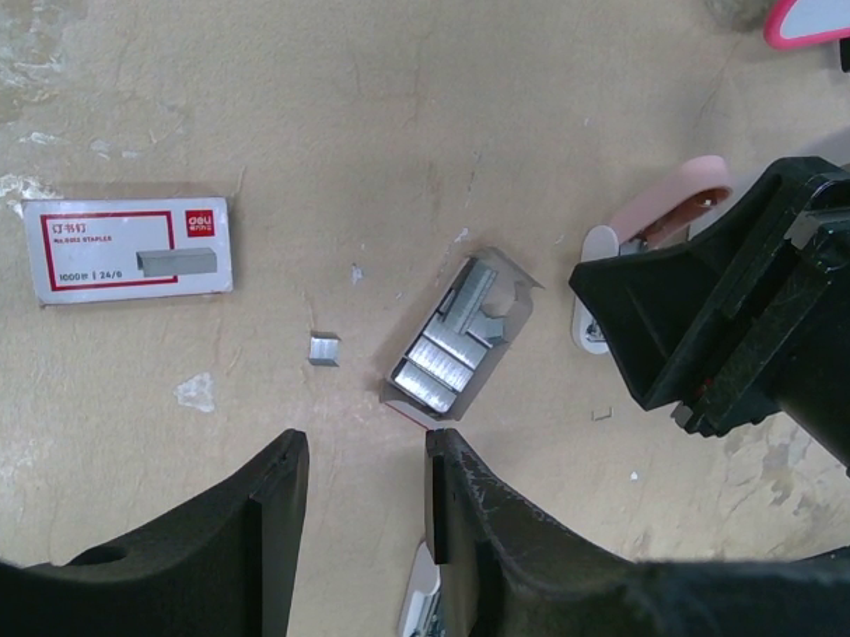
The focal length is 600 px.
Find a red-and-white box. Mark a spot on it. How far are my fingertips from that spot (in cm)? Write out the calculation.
Where the fingertips would meet: pixel (373, 442), depth ~ 14.8 cm
Red-and-white box: pixel (130, 249), depth ~ 21.9 cm
Ahead = object depth - fingertip depth = 21.9 - 14.8 = 7.1 cm
Right of the fingertips ~ -9.3 cm
Down from the fingertips ~ -5.8 cm
Total distance = sqrt(ahead**2 + right**2 + down**2) = sqrt(7.1**2 + (-9.3)**2 + (-5.8)**2) = 13.1 cm
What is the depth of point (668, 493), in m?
0.370
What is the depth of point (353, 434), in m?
0.284
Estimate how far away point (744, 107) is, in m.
0.332
